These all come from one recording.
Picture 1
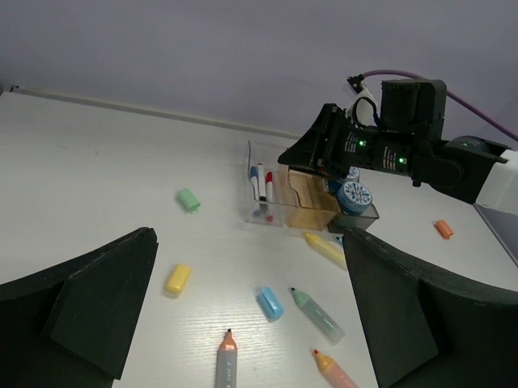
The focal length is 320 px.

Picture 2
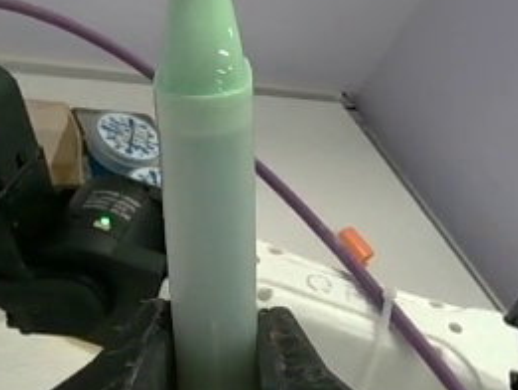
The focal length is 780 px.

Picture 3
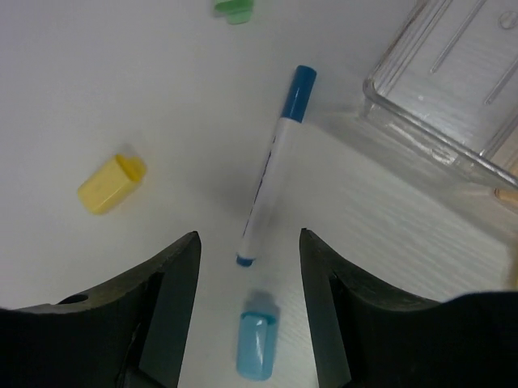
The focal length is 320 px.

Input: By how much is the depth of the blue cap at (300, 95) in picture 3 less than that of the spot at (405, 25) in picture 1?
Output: 46.7 centimetres
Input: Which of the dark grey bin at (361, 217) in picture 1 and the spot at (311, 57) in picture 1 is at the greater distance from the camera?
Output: the spot at (311, 57) in picture 1
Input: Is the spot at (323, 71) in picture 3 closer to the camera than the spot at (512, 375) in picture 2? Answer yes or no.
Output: yes
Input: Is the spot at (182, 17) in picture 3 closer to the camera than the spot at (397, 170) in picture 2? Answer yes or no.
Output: yes
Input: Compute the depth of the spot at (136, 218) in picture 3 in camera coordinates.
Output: ~21.8 centimetres
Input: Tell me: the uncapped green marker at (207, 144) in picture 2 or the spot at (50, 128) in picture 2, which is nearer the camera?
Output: the uncapped green marker at (207, 144) in picture 2
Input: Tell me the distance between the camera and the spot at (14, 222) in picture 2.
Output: ~35.6 centimetres
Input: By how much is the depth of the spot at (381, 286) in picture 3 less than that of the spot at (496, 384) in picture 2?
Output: 27.4 centimetres
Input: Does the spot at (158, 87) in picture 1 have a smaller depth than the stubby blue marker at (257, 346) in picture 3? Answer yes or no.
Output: no
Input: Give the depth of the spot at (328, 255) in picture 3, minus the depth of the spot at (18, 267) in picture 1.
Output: -29.0 centimetres
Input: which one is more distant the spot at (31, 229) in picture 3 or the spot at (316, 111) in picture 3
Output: the spot at (31, 229) in picture 3
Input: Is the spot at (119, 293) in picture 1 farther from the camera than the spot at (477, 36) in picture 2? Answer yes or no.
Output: no
